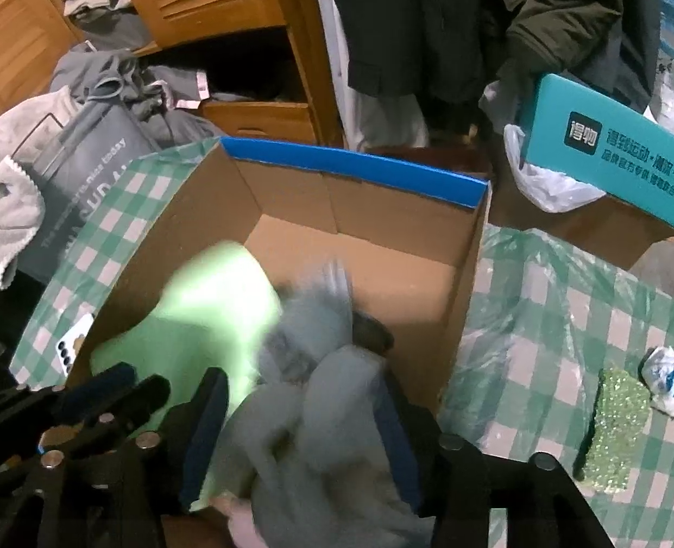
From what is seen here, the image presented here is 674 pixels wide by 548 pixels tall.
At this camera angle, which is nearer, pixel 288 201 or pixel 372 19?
pixel 288 201

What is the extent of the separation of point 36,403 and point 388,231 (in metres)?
0.282

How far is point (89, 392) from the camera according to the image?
126 millimetres

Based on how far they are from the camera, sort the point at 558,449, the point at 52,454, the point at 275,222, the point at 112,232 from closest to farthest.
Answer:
the point at 52,454 → the point at 558,449 → the point at 275,222 → the point at 112,232

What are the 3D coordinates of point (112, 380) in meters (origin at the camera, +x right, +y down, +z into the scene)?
(-0.118, 0.056, 0.142)

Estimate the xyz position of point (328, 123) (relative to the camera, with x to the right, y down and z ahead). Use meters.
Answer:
(-0.014, -0.362, 0.748)

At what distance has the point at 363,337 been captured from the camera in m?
0.224

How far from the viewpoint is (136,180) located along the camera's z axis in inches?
17.13

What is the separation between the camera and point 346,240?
0.325 m

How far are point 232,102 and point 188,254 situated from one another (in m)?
0.679

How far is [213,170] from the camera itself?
0.271 metres

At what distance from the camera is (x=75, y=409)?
0.115m

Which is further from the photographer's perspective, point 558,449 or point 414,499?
point 558,449

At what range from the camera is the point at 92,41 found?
64.6 centimetres

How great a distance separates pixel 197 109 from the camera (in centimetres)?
80.5

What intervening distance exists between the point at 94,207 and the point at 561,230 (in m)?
0.798

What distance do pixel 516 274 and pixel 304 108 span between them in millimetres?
616

